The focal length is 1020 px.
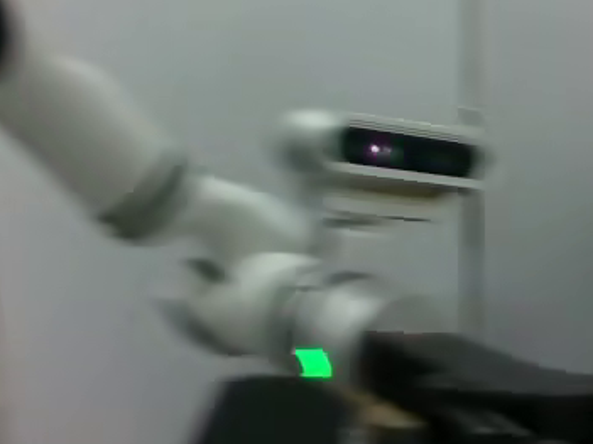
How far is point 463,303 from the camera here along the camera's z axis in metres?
0.775

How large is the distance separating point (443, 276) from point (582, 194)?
0.393 feet

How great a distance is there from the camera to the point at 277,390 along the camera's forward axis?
753 millimetres

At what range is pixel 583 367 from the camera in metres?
0.781

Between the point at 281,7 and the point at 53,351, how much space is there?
0.322 metres

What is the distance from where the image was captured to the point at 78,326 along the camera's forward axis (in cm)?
81.0

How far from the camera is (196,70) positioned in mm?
747

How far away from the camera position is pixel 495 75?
729 millimetres

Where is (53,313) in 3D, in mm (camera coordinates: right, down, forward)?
(-186, 70, 809)

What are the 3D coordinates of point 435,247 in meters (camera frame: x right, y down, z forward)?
(0.104, 0.019, 0.767)

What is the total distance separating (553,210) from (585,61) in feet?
0.368

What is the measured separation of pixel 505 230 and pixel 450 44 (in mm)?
146

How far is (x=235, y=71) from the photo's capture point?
29.31 inches

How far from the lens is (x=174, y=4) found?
0.734 m

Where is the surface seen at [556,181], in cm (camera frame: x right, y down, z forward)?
(19.2, -3.0, 74.5)

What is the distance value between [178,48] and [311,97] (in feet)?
0.337

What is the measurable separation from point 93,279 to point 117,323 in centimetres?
3.9

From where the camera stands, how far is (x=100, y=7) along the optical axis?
0.739m
